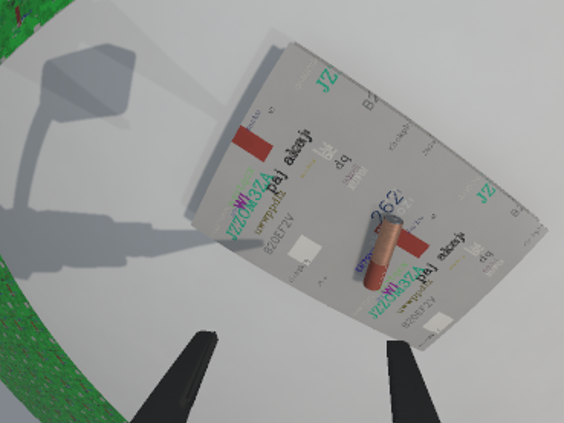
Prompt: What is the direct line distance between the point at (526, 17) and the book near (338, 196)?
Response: about 13.6 centimetres

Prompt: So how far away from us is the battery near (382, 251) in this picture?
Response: about 17.4 centimetres

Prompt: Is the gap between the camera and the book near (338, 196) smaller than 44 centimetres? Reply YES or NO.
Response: YES

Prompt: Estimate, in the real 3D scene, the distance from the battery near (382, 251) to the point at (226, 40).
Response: about 13.6 centimetres

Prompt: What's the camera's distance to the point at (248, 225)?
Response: about 19.8 centimetres

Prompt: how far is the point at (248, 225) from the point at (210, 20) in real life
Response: about 11.3 centimetres

